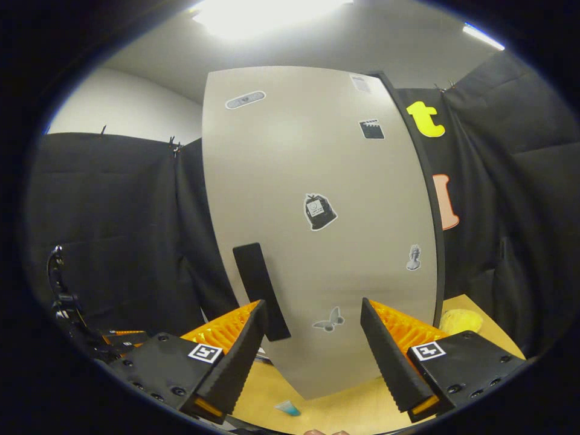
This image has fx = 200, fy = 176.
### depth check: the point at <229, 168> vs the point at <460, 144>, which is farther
The point at <460, 144>.

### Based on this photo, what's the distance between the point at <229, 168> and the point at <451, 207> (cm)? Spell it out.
Ninety-seven centimetres.

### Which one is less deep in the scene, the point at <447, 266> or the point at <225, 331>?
The point at <225, 331>.

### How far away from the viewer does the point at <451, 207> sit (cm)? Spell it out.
Sixty-nine centimetres.

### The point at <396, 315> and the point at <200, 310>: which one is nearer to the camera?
The point at <396, 315>.

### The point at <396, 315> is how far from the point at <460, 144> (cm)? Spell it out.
One hundred fourteen centimetres.

